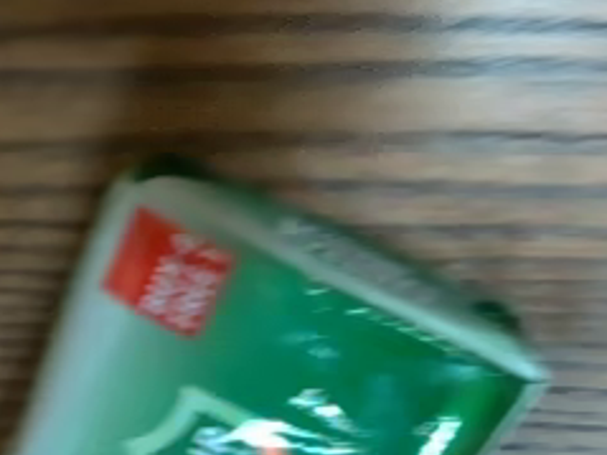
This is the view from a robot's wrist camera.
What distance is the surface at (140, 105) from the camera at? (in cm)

Approximately 11.3 centimeters.

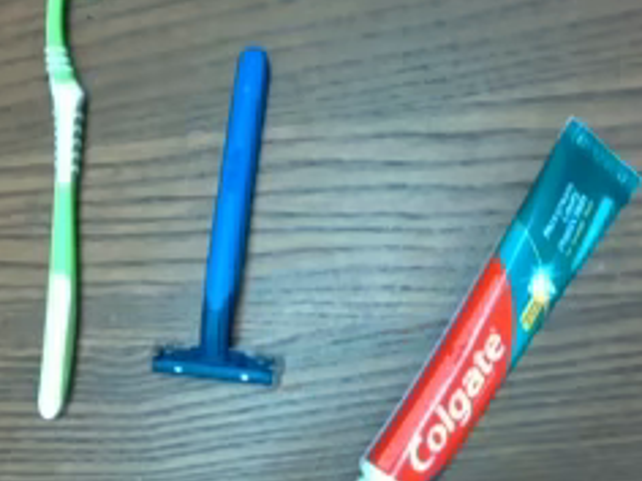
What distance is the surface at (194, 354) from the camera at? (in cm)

Approximately 28.9 centimeters.

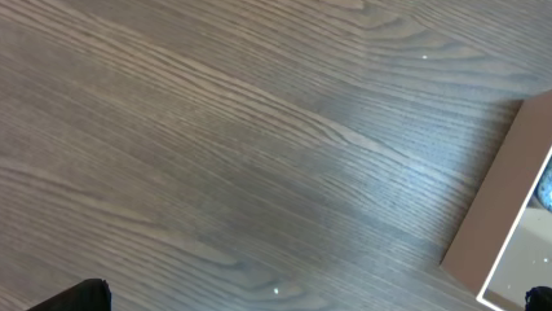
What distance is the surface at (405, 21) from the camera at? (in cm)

Approximately 40.6 centimeters.

